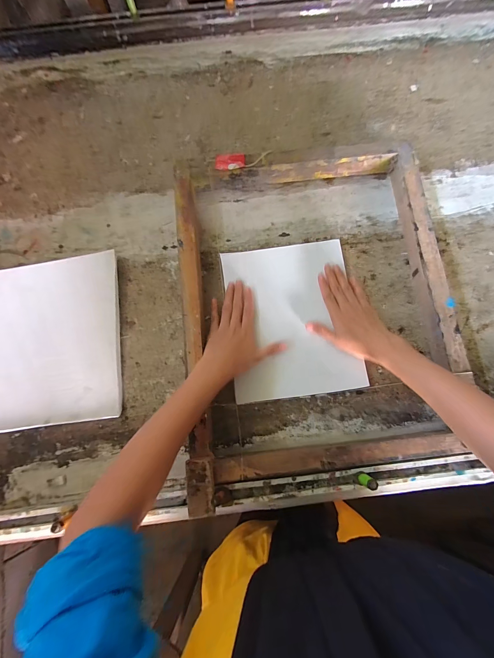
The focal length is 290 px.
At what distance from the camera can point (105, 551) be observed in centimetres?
22.0

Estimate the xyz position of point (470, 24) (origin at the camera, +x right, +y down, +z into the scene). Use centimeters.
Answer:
(47.0, -63.3, 62.0)

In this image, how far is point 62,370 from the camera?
17.97 inches

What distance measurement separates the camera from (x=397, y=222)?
50.2cm

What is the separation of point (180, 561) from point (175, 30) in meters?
1.673

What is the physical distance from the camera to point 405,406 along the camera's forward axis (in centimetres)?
41.7

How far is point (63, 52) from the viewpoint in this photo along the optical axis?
0.679 m

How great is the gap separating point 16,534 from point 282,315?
1.521ft

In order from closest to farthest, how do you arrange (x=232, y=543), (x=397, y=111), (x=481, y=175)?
1. (x=232, y=543)
2. (x=481, y=175)
3. (x=397, y=111)

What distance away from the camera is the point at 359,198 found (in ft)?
1.724

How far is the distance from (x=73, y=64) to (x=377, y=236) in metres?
0.707

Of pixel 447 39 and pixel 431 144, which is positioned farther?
pixel 447 39

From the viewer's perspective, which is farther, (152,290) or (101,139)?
(101,139)

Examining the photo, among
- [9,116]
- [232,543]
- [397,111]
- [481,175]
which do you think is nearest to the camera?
[232,543]

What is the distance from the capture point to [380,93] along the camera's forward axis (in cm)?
58.8

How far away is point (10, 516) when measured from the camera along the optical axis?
38.6 cm

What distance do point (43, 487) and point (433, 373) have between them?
564mm

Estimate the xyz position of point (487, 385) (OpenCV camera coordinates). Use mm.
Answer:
(380, 90, 420)

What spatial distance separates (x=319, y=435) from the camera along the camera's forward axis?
41.9cm

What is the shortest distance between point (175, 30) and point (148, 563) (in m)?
1.633

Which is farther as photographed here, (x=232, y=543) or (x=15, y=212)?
(x=15, y=212)

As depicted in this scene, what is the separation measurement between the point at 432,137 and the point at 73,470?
0.842 metres

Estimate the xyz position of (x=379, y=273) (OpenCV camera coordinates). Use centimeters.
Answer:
(22.8, -9.2, 48.4)
